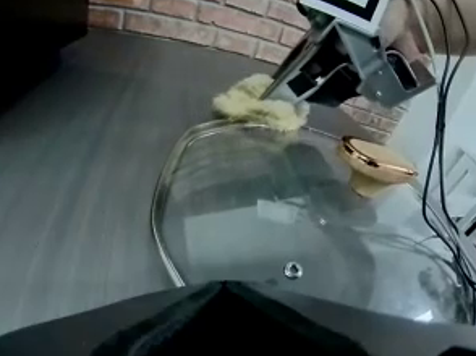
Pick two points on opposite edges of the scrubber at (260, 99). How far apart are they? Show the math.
Real span: about 9.6 cm
Edge pixels: (224, 92), (308, 110)
Apparent span = sqrt((308 - 224)^2 + (110 - 92)^2) = 86 px
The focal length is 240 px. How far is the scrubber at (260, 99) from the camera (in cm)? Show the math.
Distance = focal length * real span / apparent span = 240 * 9.6 / 86 = 26.8 cm
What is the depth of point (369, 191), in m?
0.169
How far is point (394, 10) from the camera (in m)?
0.157
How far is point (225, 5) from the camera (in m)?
0.568
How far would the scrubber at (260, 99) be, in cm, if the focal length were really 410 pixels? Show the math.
Distance = focal length * real span / apparent span = 410 * 9.6 / 86 = 45.8 cm
